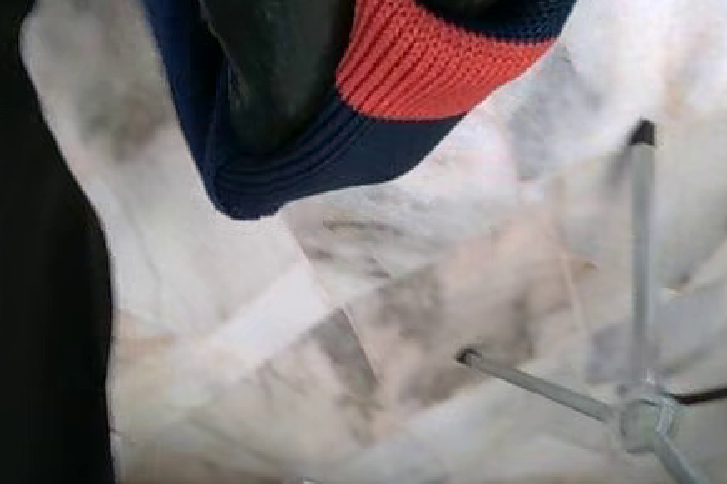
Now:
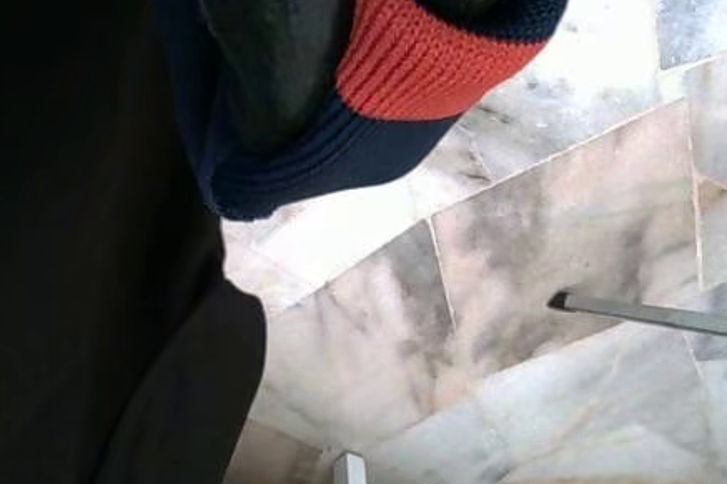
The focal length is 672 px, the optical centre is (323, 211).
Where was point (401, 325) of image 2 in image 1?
[334, 384]
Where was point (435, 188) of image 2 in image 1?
[346, 286]
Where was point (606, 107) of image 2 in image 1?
[480, 214]
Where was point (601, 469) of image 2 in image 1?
[522, 471]
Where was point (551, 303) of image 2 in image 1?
[458, 357]
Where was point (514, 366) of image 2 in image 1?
[435, 405]
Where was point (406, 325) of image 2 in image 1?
[339, 384]
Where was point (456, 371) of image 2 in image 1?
[387, 413]
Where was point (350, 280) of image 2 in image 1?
[285, 357]
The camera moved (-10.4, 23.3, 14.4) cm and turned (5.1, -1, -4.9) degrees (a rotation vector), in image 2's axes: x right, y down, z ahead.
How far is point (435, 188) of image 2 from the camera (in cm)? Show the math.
Match in image 1: (346, 286)
Lens distortion: small
Without the rotation = (346, 286) rotated by (-5.1, 1, 4.9) degrees = (349, 350)
Disparity in y = 350 - 188 = 162 px
Pixels from centre = 350 - 211 = 139 px
Depth = (focal length × move down - pixels from centre × move ahead) / disparity = (672 × 23.3 - 139 × 14.4) / 162 = (15657.6 - 2001.6) / 162 = 13656 / 162 = 84.3 cm
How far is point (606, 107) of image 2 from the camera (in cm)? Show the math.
Match in image 1: (480, 214)
Lens distortion: small
Without the rotation = (480, 214) rotated by (-5.1, 1, 4.9) degrees = (490, 288)
Disparity in y = 288 - 107 = 181 px
Pixels from centre = 288 - 211 = 77 px
Depth = (focal length × move down - pixels from centre × move ahead) / disparity = (672 × 23.3 - 77 × 14.4) / 181 = (15657.6 - 1108.8) / 181 = 14548.8 / 181 = 80.4 cm
